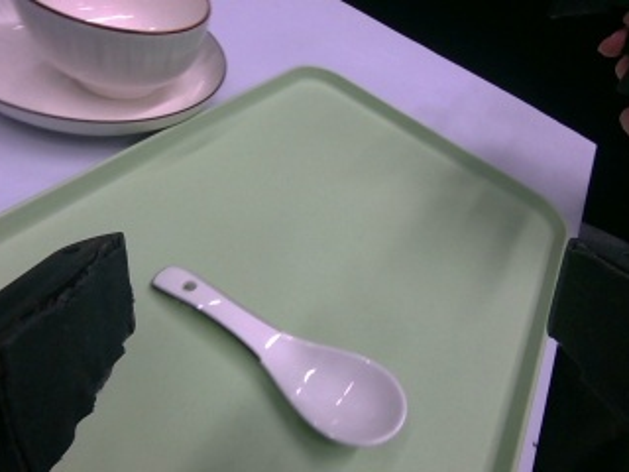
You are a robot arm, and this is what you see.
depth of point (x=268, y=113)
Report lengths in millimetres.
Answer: It's roughly 339 mm from the lens.
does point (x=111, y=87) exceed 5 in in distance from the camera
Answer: Yes.
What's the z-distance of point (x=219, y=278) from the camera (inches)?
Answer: Depth: 8.9 in.
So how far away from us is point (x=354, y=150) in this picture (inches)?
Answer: Approximately 13.5 in.
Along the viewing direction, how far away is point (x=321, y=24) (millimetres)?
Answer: About 491 mm from the camera.
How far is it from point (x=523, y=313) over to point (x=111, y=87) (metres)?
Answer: Close to 0.299 m.
